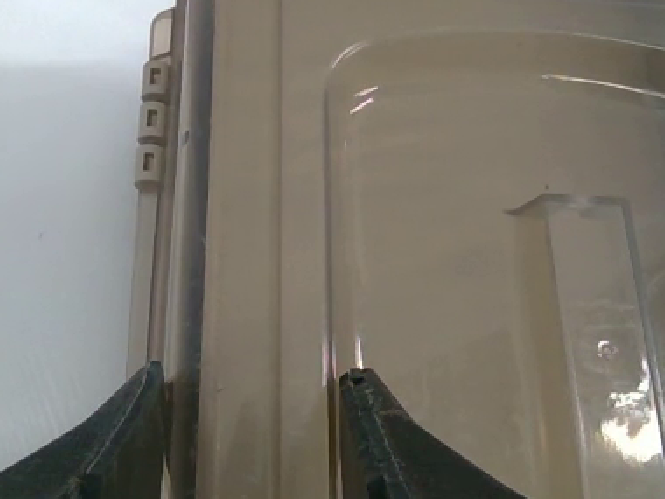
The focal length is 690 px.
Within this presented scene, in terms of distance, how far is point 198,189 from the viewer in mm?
142

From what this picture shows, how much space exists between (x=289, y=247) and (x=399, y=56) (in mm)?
72

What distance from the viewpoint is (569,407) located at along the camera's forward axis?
0.573ft

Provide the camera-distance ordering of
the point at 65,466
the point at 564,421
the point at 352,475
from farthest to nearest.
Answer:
the point at 564,421, the point at 352,475, the point at 65,466

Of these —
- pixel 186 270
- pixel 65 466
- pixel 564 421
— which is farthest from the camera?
pixel 564 421

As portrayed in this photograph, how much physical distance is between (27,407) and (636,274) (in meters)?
0.241

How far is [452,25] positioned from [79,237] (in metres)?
0.211

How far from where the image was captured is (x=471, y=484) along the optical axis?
0.083 metres

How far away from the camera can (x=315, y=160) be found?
15.2 centimetres

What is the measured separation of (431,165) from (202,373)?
9.2cm

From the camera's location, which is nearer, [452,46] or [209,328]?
[209,328]

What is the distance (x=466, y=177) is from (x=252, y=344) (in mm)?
86

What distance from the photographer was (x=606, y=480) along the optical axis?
17.0 cm

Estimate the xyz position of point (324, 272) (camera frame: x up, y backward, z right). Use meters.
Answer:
(-0.005, -0.142, -0.002)

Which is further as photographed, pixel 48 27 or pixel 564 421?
pixel 48 27

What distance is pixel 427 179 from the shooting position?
186mm

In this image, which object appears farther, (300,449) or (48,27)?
(48,27)

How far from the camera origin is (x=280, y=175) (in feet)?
0.486

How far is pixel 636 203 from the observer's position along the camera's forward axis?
196 millimetres

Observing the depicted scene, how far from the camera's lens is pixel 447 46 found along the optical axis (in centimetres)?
18.8

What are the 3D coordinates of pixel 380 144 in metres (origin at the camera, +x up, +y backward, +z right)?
(0.028, -0.186, 0.013)

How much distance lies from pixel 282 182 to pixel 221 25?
0.137 feet

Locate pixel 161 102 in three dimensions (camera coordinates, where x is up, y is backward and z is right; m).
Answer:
(0.037, -0.175, -0.044)
